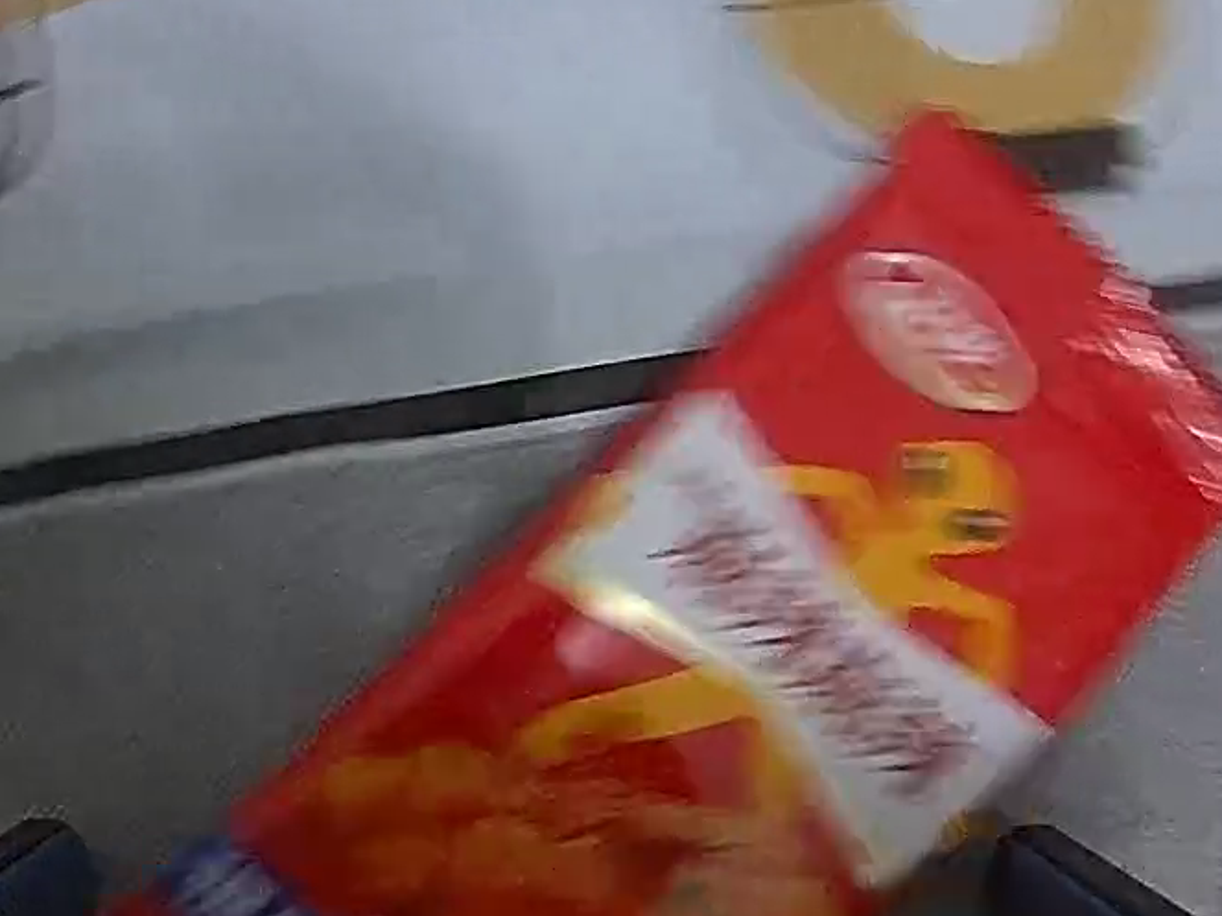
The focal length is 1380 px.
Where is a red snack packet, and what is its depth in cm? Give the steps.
Pixel: (539, 898)
Edge pixels: (525, 533), (883, 899)
Apparent span = sqrt((883 - 525)^2 + (899 - 533)^2) = 512 px
Real span: about 5.5 cm
Depth = focal length * real span / apparent span = 1380 * 5.5 / 512 = 14.8 cm
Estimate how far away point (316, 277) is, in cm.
15.0
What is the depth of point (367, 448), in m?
0.152
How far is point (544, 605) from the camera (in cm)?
14.3
